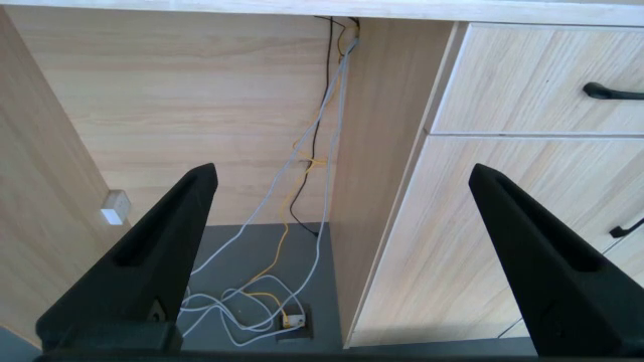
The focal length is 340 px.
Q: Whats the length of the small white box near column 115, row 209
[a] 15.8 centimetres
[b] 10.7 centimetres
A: b
